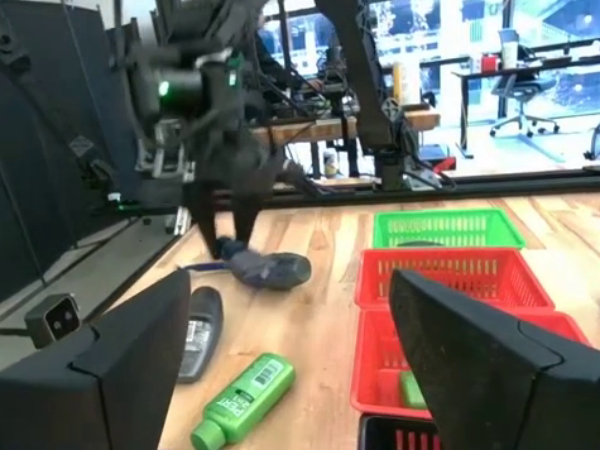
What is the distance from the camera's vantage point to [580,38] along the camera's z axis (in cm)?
400.0

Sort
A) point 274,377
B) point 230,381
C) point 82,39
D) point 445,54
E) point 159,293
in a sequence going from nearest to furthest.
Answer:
1. point 159,293
2. point 274,377
3. point 230,381
4. point 82,39
5. point 445,54

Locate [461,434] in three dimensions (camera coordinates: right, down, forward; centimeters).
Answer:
(3.4, 4.4, 9.0)

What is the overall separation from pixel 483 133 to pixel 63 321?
4728 millimetres

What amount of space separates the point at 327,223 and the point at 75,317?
1.351ft

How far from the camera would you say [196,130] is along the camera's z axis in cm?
39.1

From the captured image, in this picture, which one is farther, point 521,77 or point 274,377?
point 521,77

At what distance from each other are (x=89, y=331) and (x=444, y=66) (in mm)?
4841

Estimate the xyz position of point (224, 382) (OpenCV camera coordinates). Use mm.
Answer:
(-69, 142, 366)

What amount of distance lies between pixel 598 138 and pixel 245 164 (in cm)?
393.3

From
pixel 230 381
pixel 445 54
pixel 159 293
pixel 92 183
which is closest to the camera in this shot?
pixel 159 293

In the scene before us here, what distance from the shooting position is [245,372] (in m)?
0.340

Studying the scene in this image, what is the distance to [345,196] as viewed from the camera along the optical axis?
775 millimetres

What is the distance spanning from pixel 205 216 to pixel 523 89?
460.7 centimetres

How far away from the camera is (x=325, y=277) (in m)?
0.530

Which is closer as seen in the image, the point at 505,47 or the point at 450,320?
the point at 450,320

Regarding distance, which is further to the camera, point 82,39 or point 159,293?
point 82,39

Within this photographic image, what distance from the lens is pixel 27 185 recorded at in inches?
99.90

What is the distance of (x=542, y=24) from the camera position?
403.0 cm

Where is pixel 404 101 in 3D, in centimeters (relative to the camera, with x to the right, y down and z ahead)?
(47.1, -56.1, 192.4)

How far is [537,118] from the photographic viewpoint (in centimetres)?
425.9

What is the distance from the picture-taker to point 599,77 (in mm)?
3991

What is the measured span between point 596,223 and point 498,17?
168.99 inches
